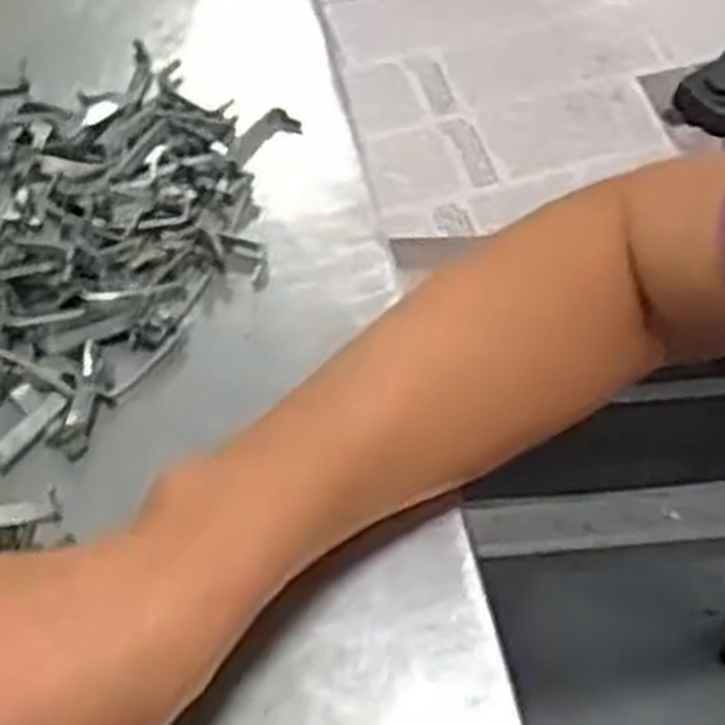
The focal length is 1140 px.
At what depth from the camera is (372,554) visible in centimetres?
38.0

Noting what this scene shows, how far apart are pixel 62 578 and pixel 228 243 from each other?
169 mm

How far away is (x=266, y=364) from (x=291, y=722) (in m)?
0.14

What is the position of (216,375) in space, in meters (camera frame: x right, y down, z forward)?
(-0.055, 0.005, 0.433)

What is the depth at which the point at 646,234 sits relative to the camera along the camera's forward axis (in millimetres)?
386

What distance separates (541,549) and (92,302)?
452 mm

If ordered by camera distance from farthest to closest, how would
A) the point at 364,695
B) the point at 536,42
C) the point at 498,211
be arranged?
the point at 536,42, the point at 498,211, the point at 364,695

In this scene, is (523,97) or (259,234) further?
(523,97)

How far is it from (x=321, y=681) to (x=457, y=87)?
1.669 ft

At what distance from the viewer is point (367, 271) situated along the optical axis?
455 mm

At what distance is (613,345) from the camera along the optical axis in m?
0.39

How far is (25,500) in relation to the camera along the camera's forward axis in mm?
403

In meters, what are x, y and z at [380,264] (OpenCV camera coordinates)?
(0.007, -0.040, 0.455)

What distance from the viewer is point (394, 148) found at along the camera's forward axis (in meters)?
0.75

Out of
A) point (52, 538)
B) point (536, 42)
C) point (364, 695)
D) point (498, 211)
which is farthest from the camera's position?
point (536, 42)

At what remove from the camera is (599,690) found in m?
1.10

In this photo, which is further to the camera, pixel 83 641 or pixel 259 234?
pixel 259 234

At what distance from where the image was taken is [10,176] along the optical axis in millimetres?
451

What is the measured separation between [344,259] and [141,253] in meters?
0.08

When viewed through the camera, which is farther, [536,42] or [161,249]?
[536,42]

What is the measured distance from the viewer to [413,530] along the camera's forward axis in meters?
0.39

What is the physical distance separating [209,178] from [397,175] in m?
0.29

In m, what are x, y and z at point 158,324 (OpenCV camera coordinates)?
(-0.079, -0.015, 0.438)
